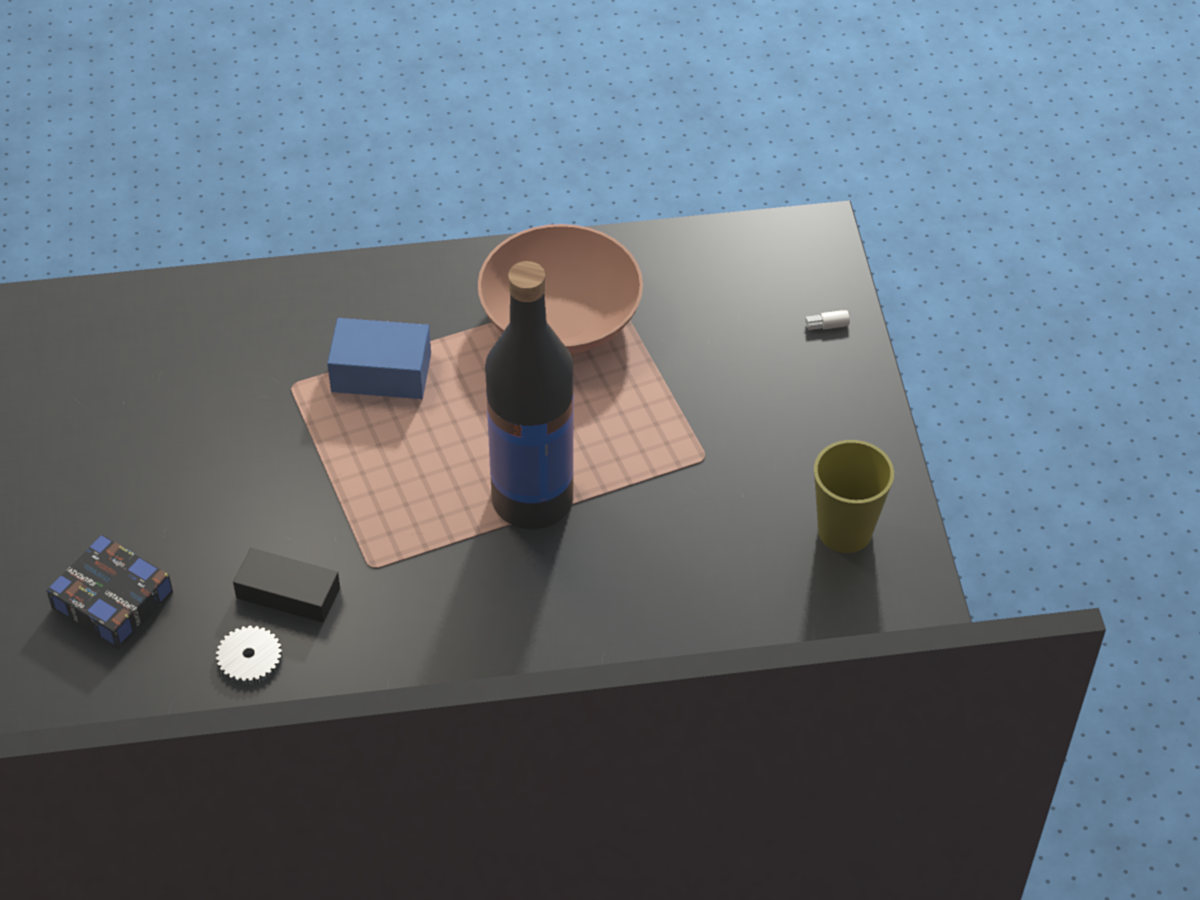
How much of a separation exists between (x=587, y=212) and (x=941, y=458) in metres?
0.62

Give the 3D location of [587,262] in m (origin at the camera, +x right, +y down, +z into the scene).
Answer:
(-0.012, -0.185, 2.316)

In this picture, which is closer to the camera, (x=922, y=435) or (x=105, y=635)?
(x=105, y=635)

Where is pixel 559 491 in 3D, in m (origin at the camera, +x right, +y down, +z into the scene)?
(-0.036, 0.037, 2.107)

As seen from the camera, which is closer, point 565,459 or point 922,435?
point 565,459

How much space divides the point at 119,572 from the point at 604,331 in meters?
0.52

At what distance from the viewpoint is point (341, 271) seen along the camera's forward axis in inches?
91.91

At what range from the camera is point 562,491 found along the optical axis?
2.11 meters

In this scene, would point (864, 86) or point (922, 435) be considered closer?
point (922, 435)

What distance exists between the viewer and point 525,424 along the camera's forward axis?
2.02m

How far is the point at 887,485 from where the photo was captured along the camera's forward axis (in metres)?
2.06

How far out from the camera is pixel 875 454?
2.09 meters

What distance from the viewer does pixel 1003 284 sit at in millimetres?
3153

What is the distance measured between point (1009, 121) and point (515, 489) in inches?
59.27

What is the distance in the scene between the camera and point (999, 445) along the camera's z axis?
9.779 ft

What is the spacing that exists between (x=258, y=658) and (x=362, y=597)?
0.11 meters

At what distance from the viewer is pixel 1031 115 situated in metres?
3.36
